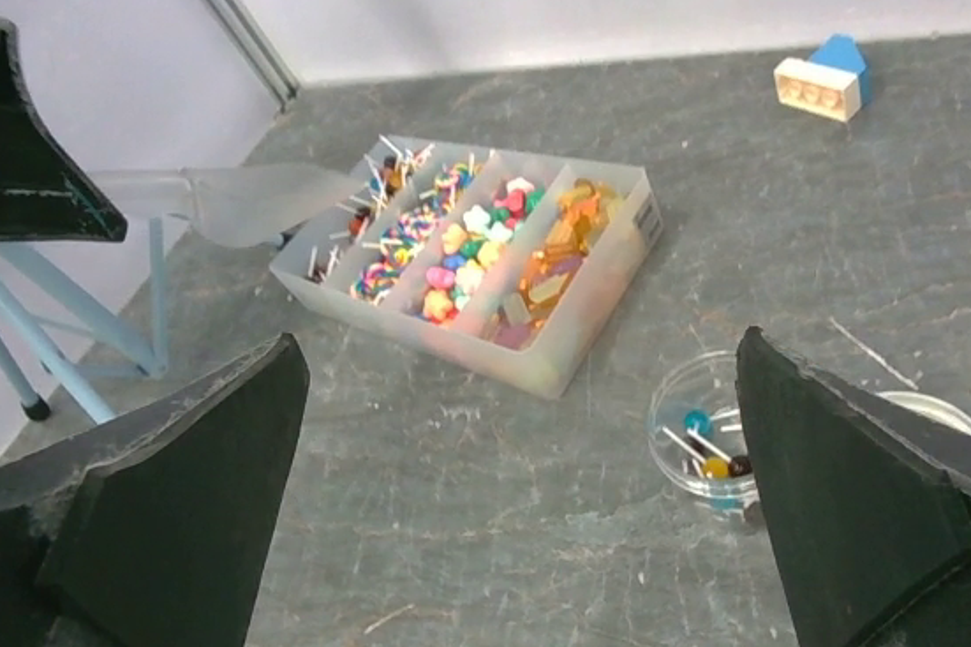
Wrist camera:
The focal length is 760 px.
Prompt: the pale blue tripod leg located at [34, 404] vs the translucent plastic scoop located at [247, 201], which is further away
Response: The pale blue tripod leg is the farther one.

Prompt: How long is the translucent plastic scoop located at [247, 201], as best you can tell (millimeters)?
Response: It's 127mm long.

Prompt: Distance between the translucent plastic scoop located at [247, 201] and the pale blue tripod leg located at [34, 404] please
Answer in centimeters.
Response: Approximately 43.1cm.

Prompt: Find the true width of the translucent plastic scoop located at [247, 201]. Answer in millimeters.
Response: It measures about 46mm.

